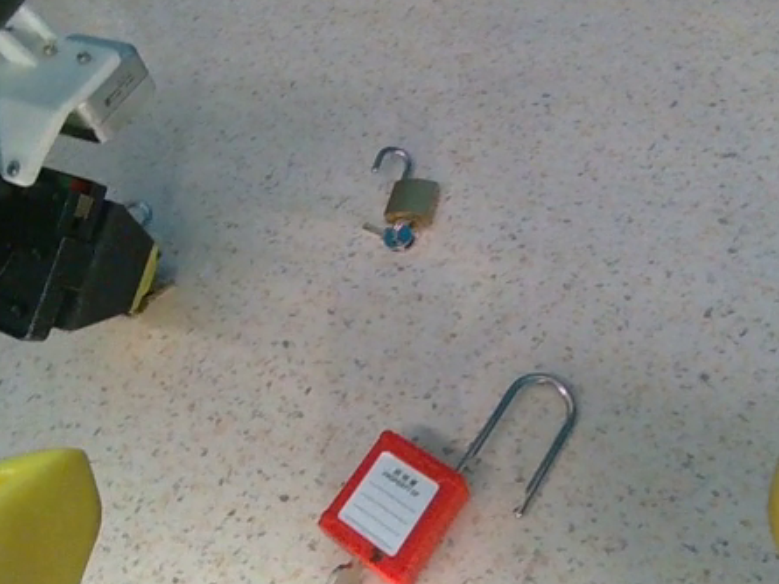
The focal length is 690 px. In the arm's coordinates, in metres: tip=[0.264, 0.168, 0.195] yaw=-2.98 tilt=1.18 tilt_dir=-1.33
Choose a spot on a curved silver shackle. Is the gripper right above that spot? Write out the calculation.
Curved silver shackle: pixel (526, 380)
Spot straight below the gripper: below the picture
Gap right in the picture ≈ 0.009 m
Gap up in the picture ≈ 0.107 m
Picture right, in the arm's axes = (cos(yaw), sin(yaw)) = (cos(-2.98), sin(-2.98)) = (-0.987, -0.161)
Picture up, in the arm's axes = (-sin(yaw), cos(yaw)) = (0.161, -0.987)
Move = gap right * picture right + gap up * picture up = 0.009 * (-0.987, -0.161) + 0.107 * (0.161, -0.987) = (0.008, -0.107) m
Target = tip + move = (0.264, 0.168) + (0.008, -0.107) = (0.272, 0.061) m
Distance to move = sqrt(0.008^2 + (-0.107)^2) = 0.107 m
Lined up (within 0.02 m)? 0.107 >= 0.02, so no
